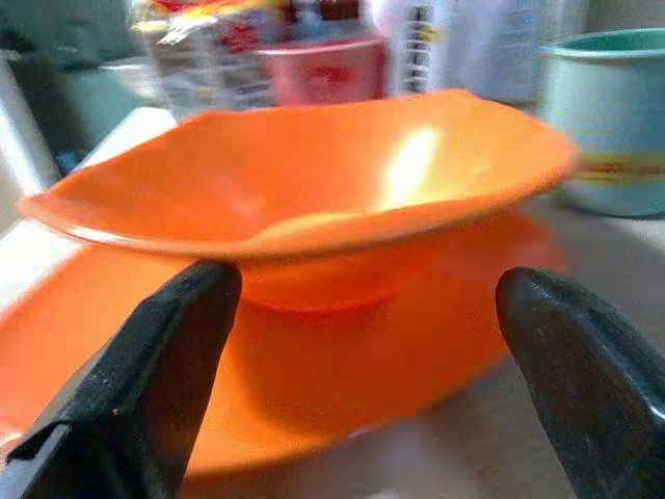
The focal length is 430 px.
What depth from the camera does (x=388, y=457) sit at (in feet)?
0.38

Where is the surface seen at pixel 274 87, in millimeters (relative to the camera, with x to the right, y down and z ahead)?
(-55, -149, 392)

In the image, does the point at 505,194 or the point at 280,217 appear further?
the point at 280,217

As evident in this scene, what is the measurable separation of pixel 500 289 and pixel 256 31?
38.9cm

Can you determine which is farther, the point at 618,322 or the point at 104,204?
the point at 104,204

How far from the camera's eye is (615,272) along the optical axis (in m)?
0.17

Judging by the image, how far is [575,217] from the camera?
21.6 cm

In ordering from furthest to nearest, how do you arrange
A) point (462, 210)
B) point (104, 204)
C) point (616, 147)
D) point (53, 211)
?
point (616, 147), point (104, 204), point (53, 211), point (462, 210)

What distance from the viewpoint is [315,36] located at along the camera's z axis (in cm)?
43.7

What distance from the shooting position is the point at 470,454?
4.49 inches

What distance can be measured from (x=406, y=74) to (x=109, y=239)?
310 millimetres

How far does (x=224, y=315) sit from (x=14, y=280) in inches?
7.55

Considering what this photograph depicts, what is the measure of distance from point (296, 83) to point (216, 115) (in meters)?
0.15

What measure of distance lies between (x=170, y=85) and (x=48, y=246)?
0.24 metres

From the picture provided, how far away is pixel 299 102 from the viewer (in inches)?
14.82

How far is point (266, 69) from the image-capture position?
0.41 metres

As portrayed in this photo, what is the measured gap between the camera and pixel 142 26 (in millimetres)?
410

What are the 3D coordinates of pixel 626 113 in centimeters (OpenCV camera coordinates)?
(13.3, -6.1, 19.1)

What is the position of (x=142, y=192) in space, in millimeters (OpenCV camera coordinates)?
(-83, -24, 183)

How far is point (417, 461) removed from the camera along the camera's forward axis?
114 millimetres

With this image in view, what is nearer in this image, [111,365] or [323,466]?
[111,365]

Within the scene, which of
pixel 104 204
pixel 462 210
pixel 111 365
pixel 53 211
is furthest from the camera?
pixel 104 204
